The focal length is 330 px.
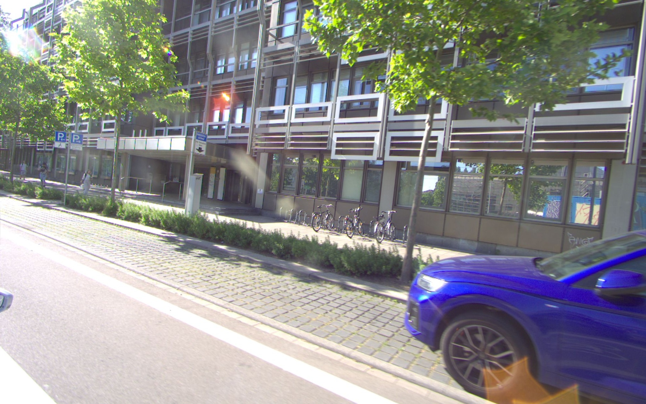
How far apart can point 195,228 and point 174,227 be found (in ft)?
2.75

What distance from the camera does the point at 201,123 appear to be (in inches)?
938

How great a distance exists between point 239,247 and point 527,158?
1002 cm

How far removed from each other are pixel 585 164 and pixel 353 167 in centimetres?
869

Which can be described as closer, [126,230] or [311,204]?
[126,230]

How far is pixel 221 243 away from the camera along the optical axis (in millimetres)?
8953

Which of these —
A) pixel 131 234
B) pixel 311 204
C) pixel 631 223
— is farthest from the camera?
pixel 311 204

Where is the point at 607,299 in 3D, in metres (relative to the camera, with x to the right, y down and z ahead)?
(2.23, 0.67, 2.62)

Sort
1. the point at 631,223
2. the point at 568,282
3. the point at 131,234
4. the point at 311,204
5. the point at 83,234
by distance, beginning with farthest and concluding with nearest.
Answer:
the point at 311,204 > the point at 631,223 > the point at 131,234 > the point at 83,234 > the point at 568,282

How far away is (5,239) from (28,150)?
45.4 metres

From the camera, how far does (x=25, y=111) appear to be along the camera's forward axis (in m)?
18.6

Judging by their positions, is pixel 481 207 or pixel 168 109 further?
pixel 168 109

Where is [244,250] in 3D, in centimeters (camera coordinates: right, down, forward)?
(-200, 97, 832)

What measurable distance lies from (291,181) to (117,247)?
1075cm

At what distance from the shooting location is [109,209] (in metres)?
12.1

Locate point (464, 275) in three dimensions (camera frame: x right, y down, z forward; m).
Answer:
(1.36, 0.60, 3.23)

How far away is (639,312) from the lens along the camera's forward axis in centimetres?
248

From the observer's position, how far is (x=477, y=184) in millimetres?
12407

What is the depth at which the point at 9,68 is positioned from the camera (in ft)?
57.0

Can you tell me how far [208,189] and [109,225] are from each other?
15336mm

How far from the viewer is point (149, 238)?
29.3 ft

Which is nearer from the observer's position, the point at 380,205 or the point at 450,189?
the point at 450,189

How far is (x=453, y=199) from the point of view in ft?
42.0
